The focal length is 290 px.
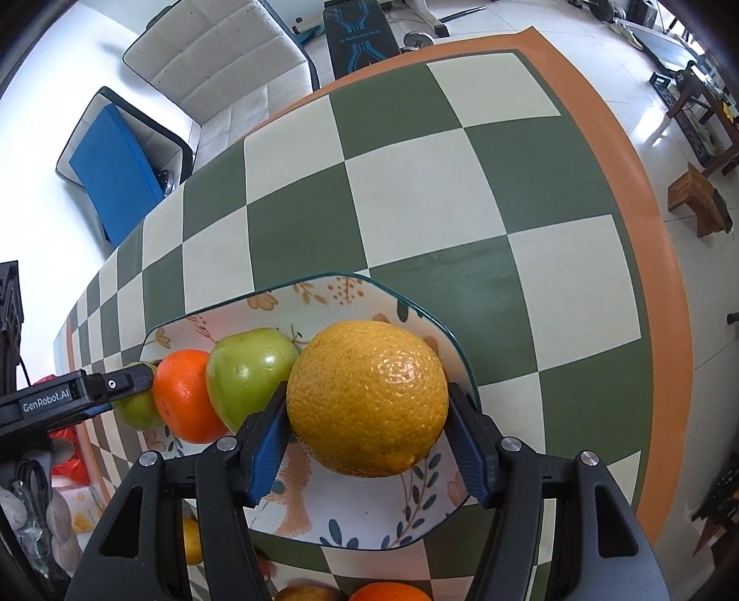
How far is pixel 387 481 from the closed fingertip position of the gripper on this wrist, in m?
0.057

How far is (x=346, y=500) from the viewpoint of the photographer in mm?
141

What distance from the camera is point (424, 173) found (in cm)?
14.5

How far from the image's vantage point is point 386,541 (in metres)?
0.118

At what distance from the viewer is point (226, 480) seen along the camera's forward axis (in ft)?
0.190

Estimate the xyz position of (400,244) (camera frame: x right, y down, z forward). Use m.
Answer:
(0.018, -0.036, 0.148)

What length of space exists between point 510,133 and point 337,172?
0.111 meters

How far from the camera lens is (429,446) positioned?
0.296 ft

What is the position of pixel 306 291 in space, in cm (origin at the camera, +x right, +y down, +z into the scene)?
(-3.0, -1.0, 13.6)

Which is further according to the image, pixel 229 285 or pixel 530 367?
pixel 229 285

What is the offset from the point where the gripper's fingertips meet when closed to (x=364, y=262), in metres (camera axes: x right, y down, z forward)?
(-0.003, -0.064, 0.024)

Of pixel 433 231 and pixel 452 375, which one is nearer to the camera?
pixel 452 375

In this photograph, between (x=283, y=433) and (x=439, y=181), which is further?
(x=439, y=181)

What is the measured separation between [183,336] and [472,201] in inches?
8.05

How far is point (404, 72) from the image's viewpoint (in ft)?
0.491

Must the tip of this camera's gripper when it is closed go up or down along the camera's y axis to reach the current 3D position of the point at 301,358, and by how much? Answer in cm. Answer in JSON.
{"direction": "up", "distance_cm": 2.0}

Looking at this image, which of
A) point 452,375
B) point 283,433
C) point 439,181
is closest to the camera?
point 283,433

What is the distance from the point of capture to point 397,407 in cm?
8.2

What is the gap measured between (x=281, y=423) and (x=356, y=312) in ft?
0.210

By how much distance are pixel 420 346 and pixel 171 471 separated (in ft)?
0.305

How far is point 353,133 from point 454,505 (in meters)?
0.219

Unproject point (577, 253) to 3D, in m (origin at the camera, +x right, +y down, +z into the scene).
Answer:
(0.112, -0.032, 0.119)

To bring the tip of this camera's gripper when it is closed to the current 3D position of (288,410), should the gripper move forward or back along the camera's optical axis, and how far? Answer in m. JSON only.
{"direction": "back", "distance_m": 0.032}

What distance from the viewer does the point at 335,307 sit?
13.9cm

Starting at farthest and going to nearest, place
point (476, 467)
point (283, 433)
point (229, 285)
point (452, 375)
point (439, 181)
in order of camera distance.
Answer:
point (229, 285), point (439, 181), point (452, 375), point (283, 433), point (476, 467)

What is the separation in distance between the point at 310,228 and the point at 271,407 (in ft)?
0.360

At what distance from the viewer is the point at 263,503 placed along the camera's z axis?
0.509ft
